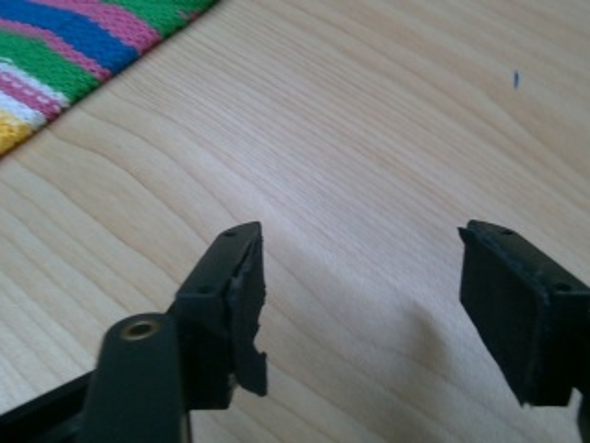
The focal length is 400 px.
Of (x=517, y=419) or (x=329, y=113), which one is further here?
(x=329, y=113)

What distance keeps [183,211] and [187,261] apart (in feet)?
0.062

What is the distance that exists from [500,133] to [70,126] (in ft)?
0.551

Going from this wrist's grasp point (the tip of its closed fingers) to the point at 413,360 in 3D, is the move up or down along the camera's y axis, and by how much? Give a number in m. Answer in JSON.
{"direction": "down", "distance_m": 0.034}

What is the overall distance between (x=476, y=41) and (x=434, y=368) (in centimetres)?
14.8

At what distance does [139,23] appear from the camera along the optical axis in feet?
0.594

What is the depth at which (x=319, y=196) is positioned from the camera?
0.467 ft

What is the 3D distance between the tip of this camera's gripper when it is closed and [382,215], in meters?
0.031

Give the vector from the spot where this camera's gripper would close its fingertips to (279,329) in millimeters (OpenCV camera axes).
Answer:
(-23, 26, 10)

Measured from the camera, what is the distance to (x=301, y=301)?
0.125 m

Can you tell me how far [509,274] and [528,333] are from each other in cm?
1.1

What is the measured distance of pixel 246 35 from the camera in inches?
7.25

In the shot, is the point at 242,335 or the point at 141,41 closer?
the point at 242,335

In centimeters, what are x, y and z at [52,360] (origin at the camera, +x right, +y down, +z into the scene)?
(-6.9, 4.0, 12.0)

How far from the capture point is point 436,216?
0.137m

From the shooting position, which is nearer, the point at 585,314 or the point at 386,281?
the point at 585,314

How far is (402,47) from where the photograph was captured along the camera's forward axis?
178mm

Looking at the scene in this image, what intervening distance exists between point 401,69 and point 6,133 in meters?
0.156

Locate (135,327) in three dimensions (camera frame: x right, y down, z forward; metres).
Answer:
(-0.025, 0.017, 0.066)

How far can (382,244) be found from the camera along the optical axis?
0.435ft

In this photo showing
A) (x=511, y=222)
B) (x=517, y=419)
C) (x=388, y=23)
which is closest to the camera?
(x=517, y=419)

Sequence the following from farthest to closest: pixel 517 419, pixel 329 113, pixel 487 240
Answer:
pixel 329 113, pixel 517 419, pixel 487 240

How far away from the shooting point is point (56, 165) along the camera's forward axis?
0.153m

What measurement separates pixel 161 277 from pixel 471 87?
143mm

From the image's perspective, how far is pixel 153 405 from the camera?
50 mm

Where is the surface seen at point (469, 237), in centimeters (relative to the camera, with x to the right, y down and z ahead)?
(4.1, 0.4, 9.0)

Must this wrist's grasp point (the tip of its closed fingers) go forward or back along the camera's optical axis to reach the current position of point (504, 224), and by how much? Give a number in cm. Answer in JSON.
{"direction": "forward", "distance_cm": 2.4}
